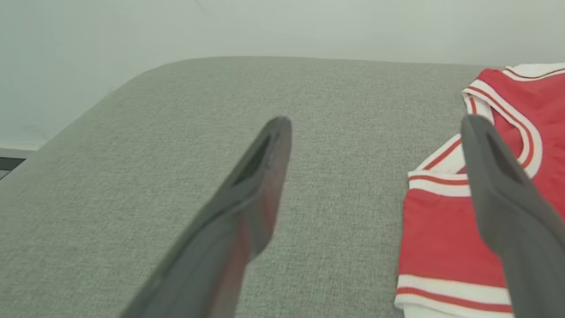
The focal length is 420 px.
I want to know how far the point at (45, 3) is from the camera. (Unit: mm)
746mm.
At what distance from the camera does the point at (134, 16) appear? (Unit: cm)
71.6cm.
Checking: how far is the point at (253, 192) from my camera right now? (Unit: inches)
3.4in.
